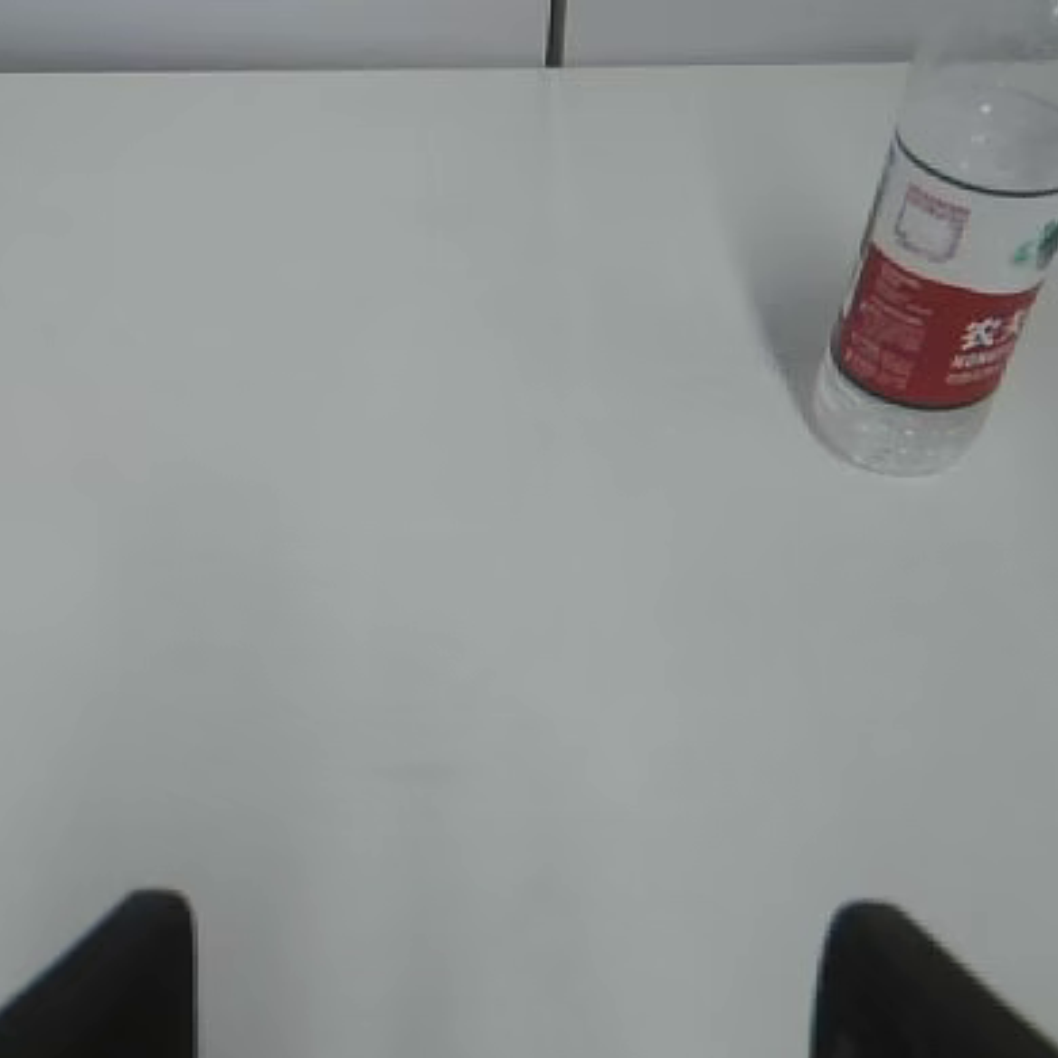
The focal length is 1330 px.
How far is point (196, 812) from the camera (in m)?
0.379
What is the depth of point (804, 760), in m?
0.397
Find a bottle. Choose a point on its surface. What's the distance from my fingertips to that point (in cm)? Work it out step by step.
Where the fingertips would meet: pixel (522, 1001), depth ≈ 12.0 cm
Bottle: pixel (1015, 82), depth ≈ 37.8 cm
Ahead = object depth - fingertip depth = 37.8 - 12.0 = 25.8 cm
Right of the fingertips ≈ 14.4 cm
Down from the fingertips ≈ -18.3 cm
Distance = √(ahead² + right² + down²) = √(25.8² + 14.4² + (-18.3)²) = 34.8 cm
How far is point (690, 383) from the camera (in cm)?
51.0
